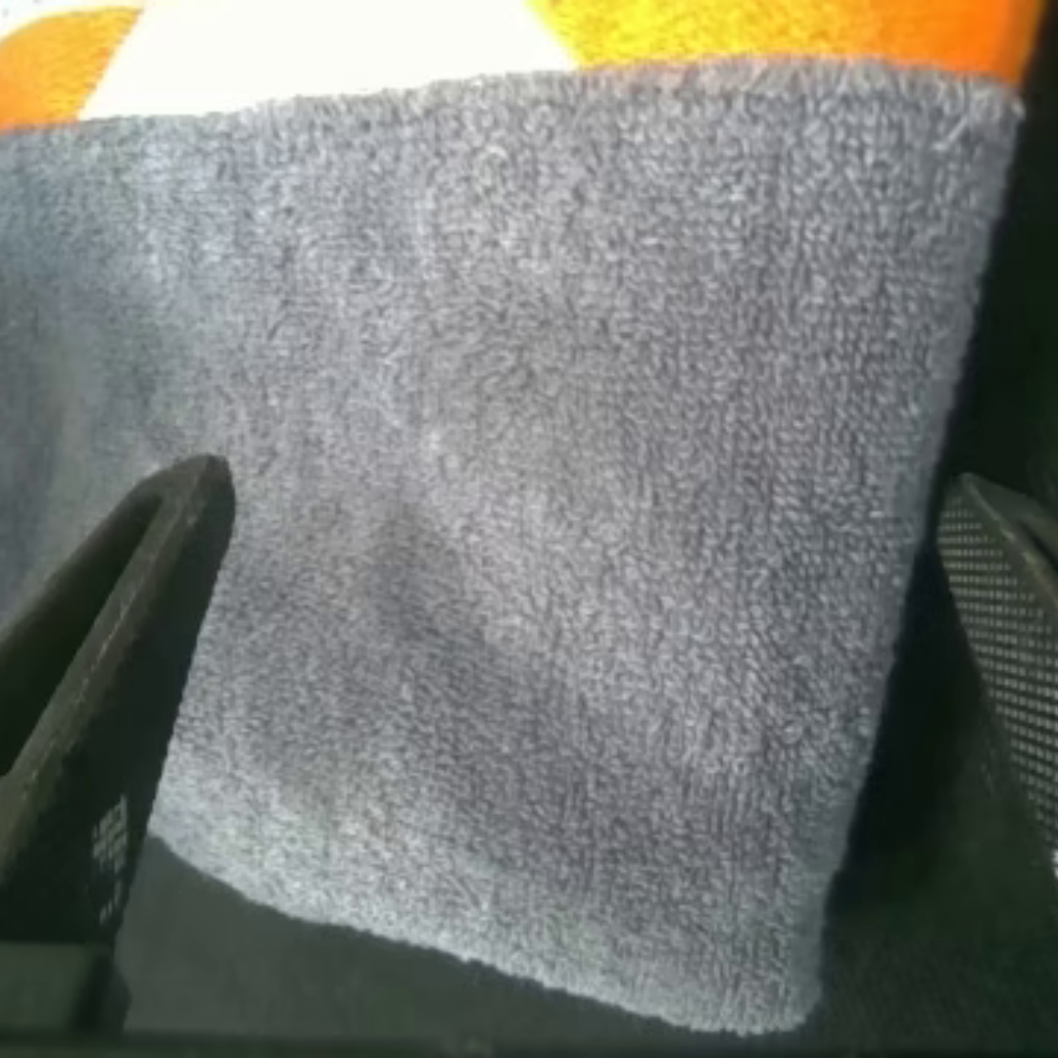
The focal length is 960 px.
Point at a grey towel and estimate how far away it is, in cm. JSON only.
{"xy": [545, 312], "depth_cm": 12.4}
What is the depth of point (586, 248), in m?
0.12
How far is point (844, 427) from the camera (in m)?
0.11
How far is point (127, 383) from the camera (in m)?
0.16
